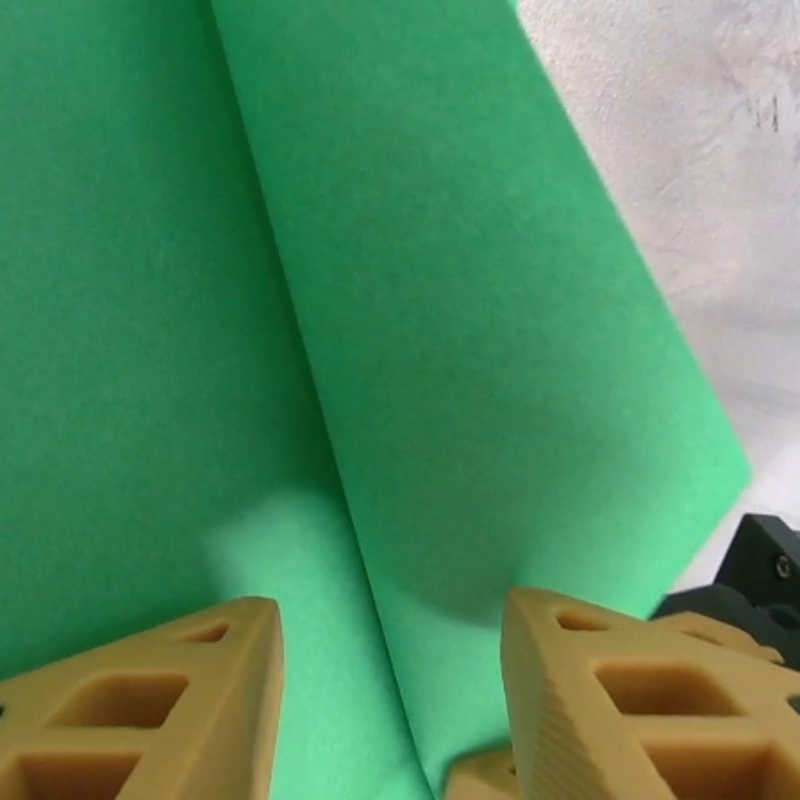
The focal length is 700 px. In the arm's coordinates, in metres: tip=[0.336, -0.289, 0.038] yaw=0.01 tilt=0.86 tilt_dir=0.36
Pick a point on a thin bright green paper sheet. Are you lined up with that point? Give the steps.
Thin bright green paper sheet: at (91, 456)
Spot straight below the gripper: (293, 573)
Offset right in the image ≈ -0.030 m
Offset up in the image ≈ 0.026 m
Image right, in the arm's axes = (cos(yaw), sin(yaw)) = (cos(0.01), sin(0.01)) = (1.000, 0.010)
Image up, in the arm's axes = (-sin(yaw), cos(yaw)) = (-0.010, 1.000)
Move = offset right · image right + offset up · image up = -0.030 · (1.000, 0.010) + 0.026 · (-0.010, 1.000) = (-0.030, 0.026) m
Target = tip + move = (0.336, -0.289) + (-0.030, 0.026) = (0.306, -0.263) m
Distance to move = √((-0.030)² + 0.026²) = 0.040 m
Lined up (within 0.02 m)? 0.040 ≥ 0.02, so no
